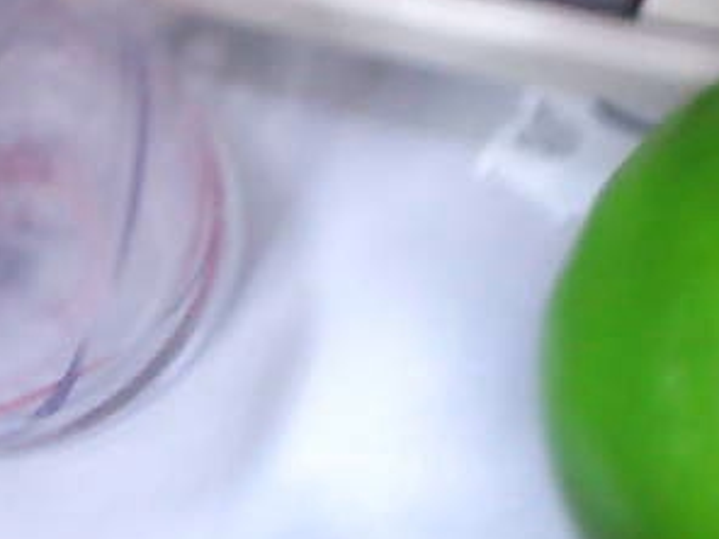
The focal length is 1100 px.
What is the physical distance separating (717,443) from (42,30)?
0.075 m

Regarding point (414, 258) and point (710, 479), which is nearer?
point (710, 479)

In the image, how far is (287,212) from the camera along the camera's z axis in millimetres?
184

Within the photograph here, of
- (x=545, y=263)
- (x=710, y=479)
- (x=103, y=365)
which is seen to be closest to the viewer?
(x=710, y=479)

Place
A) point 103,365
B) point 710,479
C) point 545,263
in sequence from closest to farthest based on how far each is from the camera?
point 710,479 → point 103,365 → point 545,263

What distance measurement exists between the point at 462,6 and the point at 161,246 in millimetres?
52

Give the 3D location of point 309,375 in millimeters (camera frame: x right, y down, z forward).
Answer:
(-8, 17, 174)

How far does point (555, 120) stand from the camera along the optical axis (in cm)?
18.2

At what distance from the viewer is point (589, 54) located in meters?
0.147

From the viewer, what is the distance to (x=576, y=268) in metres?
0.124

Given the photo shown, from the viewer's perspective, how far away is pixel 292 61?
0.192m

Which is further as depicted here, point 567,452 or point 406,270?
point 406,270

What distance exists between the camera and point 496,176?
0.592 feet

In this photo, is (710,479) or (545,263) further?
(545,263)

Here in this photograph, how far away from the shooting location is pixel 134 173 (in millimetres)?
135

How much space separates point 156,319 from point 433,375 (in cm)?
4.4

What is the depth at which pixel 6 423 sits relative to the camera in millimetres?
154

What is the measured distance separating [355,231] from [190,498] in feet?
0.164

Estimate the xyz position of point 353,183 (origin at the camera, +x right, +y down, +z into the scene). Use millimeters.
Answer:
(-1, -14, 184)

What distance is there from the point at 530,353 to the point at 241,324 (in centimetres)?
4.6

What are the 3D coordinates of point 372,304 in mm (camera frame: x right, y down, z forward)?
(2, 6, 176)

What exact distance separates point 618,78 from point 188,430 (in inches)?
3.29

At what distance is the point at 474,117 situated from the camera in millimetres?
184
